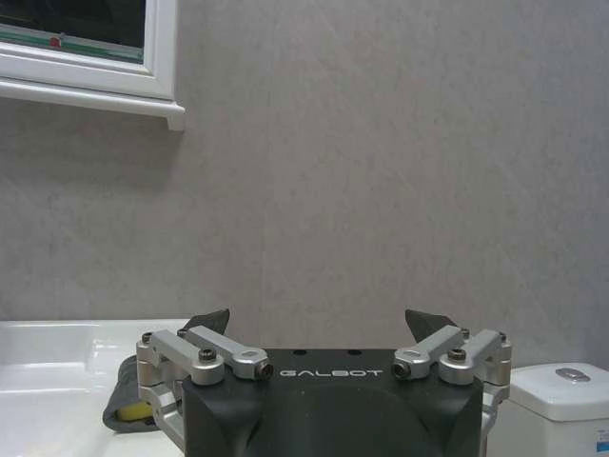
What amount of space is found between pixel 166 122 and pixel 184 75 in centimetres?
9.9

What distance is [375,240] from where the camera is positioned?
0.847m

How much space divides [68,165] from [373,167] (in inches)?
24.14

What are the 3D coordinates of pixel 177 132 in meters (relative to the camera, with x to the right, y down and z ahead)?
(-0.238, -0.193, 0.721)

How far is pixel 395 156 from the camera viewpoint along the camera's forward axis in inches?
33.67

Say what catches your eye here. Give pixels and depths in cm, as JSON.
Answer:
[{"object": "white toilet", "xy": [561, 401], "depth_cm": 78.9}, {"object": "dark towel", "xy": [123, 388], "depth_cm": 46.8}]

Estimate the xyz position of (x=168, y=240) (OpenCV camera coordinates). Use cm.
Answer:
(-25.4, 1.7, 72.3)

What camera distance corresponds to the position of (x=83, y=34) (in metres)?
0.609

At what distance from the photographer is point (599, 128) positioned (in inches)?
40.47

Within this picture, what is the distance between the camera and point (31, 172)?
25.67 inches

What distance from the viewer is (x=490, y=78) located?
924 mm

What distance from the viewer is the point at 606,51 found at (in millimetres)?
1027

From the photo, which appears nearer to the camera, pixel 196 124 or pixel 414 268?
pixel 196 124

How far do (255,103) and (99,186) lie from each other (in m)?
0.343

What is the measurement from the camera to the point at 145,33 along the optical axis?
599 millimetres

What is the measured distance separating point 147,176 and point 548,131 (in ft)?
3.306

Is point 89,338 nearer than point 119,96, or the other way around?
point 119,96

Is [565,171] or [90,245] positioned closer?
[90,245]
